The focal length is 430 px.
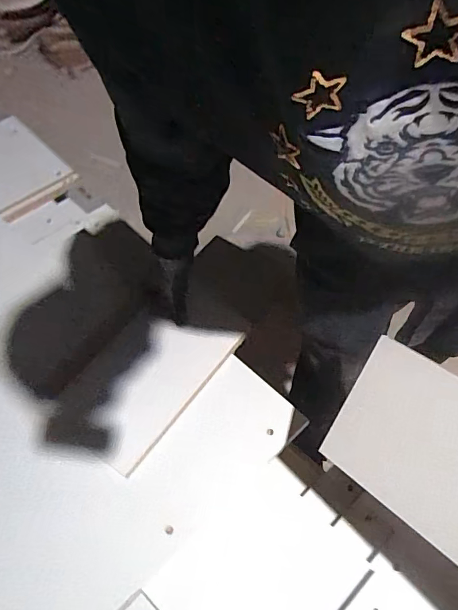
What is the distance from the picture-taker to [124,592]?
1.813ft

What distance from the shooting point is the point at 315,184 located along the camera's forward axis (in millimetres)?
311

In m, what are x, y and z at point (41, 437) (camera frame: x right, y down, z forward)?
(-0.303, 0.223, 0.702)

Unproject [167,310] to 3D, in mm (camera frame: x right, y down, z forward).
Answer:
(-105, 20, 801)

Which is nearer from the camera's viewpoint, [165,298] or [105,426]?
[105,426]

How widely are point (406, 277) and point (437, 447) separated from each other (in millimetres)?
222

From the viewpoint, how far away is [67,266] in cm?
94.3

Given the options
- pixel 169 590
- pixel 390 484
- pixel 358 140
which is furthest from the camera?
pixel 169 590

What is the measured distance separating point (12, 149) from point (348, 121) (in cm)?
127.3

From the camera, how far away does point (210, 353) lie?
2.550 feet

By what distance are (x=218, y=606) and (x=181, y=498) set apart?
168 millimetres

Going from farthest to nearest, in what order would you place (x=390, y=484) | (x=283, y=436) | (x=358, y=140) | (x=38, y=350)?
(x=38, y=350) → (x=283, y=436) → (x=390, y=484) → (x=358, y=140)

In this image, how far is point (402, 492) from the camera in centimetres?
44.9

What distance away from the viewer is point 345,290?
56.4 cm

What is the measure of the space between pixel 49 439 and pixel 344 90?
660 mm

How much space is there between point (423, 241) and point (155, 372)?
1.705 feet

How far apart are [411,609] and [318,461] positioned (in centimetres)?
26.5

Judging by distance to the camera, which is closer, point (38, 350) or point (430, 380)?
point (430, 380)

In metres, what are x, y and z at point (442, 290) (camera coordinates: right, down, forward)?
(0.285, -0.014, 0.560)

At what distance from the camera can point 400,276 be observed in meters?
0.56

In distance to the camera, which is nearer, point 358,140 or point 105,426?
point 358,140

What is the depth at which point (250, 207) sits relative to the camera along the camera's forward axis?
1.70 m

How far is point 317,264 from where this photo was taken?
1.810ft
